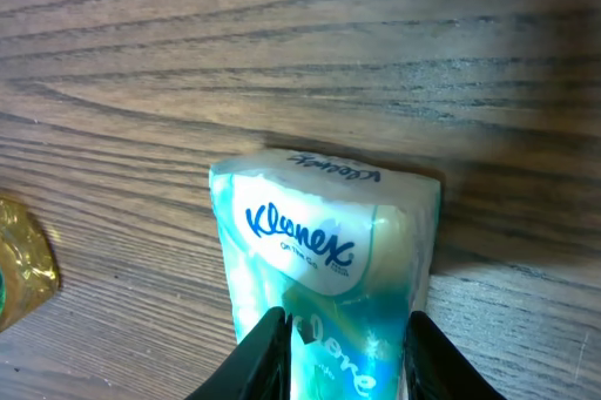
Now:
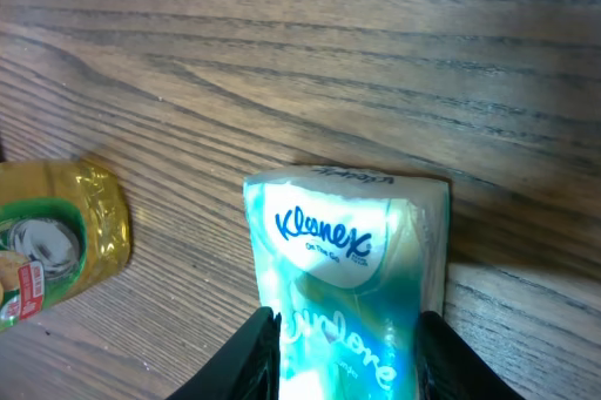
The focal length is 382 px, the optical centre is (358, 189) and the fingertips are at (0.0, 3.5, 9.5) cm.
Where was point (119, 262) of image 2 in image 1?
[50, 287]
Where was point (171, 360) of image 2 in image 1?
[126, 371]
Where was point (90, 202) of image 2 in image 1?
[2, 235]
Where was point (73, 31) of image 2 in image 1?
out of view
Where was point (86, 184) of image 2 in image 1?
out of view
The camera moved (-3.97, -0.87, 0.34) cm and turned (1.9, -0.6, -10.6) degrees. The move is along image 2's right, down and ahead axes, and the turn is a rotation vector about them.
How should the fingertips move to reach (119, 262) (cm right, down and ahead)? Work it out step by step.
In image 1: (50, 287)
Lens distortion: small
With the camera's turn undone = (50, 287) rotated by (-1.9, 0.6, 10.6) degrees = (41, 242)
Shift in x = 41 - 119 = -78 px
Pixels from centre = 41 - 358 = -317 px
Depth = (focal length * move right - pixels from centre * move ahead) / shift = (382 * (-3.97) - (-317) * 0.34) / (-78) = (-1516.54 - (-107.78)) / (-78) = -1408.76 / (-78) = 18.1 cm
Right of the camera ≈ -11.5 cm
Down from the camera ≈ 3.5 cm
From the fingertips = (right, down, depth) - fingertips = (-11.5, 3.5, 18.1) - (0.0, 3.5, 9.5) = (-11.5, 0.0, 8.6) cm
Would closing now pinch that exact spot? no
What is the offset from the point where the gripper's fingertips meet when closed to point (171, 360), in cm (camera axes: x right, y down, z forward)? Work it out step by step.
In image 1: (126, 371)
Lens distortion: small
With the camera's turn undone = (126, 371) rotated by (-1.9, 0.6, 10.6) degrees = (97, 339)
Shift in x = 97 - 171 = -74 px
Pixels from centre = 97 - 358 = -261 px
Depth = (focal length * move right - pixels from centre * move ahead) / shift = (382 * (-3.97) - (-261) * 0.34) / (-74) = (-1516.54 - (-88.74)) / (-74) = -1427.8 / (-74) = 19.3 cm
Right of the camera ≈ -9.5 cm
Down from the camera ≈ 8.8 cm
From the fingertips = (right, down, depth) - fingertips = (-9.5, 8.8, 19.3) - (0.0, 3.5, 9.5) = (-9.5, 5.3, 9.8) cm
Would closing now pinch that exact spot? no
